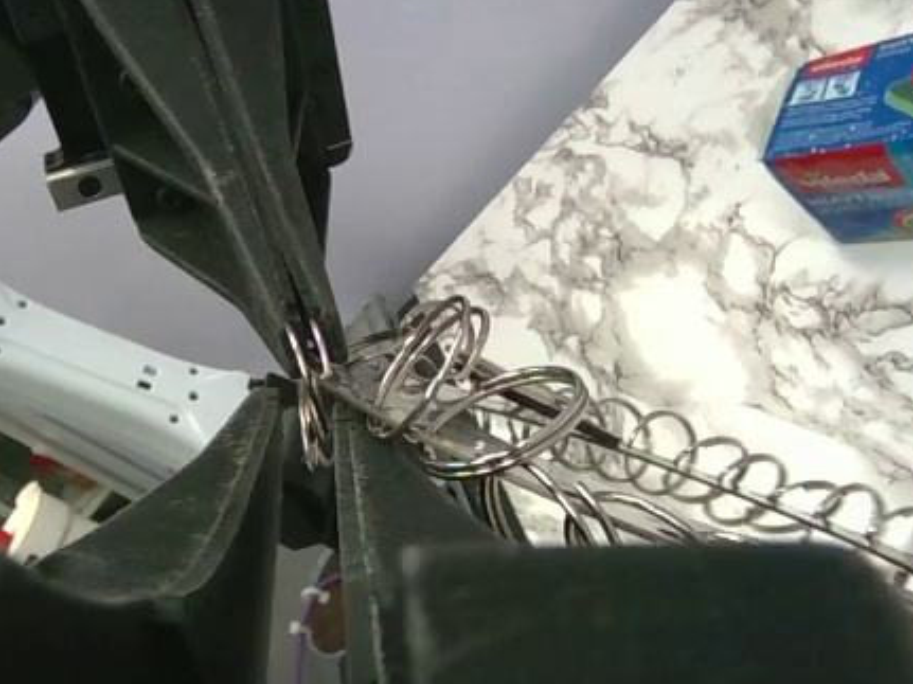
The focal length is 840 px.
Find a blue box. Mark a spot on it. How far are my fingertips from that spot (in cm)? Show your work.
Where the fingertips would meet: at (306, 409), depth ~ 14.9 cm
Blue box: at (892, 134), depth ~ 34.2 cm
Ahead = object depth - fingertip depth = 34.2 - 14.9 = 19.3 cm
Right of the fingertips ~ 23.6 cm
Down from the fingertips ~ -8.8 cm
Distance = sqrt(ahead**2 + right**2 + down**2) = sqrt(19.3**2 + 23.6**2 + (-8.8)**2) = 31.7 cm
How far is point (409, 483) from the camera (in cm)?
9.9
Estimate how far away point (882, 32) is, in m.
0.481
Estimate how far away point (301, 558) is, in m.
0.665
